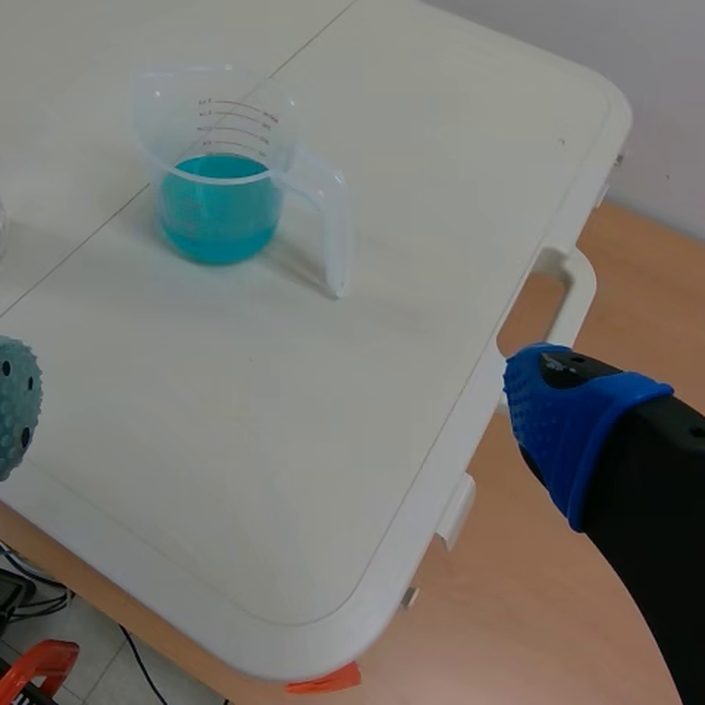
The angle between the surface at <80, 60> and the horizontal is 0 degrees.
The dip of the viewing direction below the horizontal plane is 60 degrees.
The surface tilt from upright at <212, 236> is 0 degrees.
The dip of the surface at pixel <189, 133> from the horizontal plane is 67 degrees.
